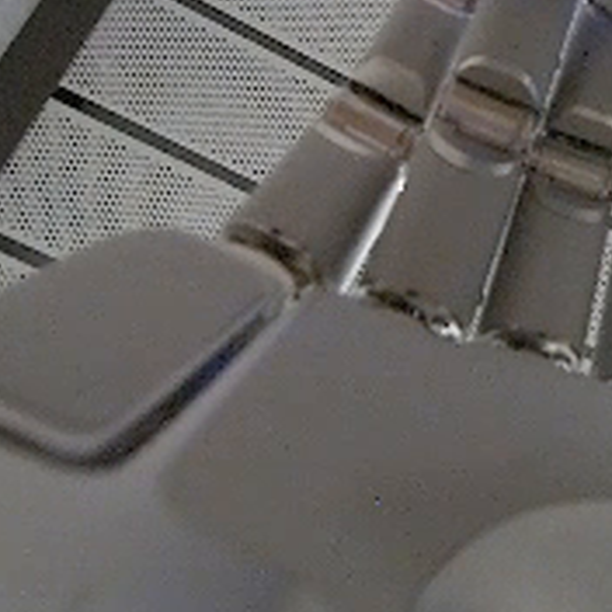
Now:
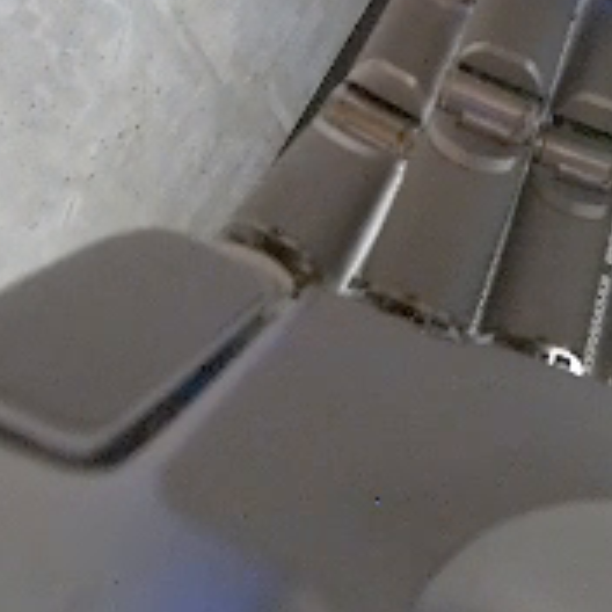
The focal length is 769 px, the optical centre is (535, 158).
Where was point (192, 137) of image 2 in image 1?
out of view
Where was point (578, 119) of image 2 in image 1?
moved
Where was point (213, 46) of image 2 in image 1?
out of view
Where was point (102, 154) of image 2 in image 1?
out of view
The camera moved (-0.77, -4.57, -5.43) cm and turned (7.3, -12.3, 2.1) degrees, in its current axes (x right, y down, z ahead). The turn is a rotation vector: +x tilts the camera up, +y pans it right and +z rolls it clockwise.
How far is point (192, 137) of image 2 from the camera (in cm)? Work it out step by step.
In image 1: out of view, so can't triangulate
Depth ≈ 92.8 cm
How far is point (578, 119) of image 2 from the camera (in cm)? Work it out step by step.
In image 1: it moved, so can't triangulate
Depth ≈ 12.0 cm
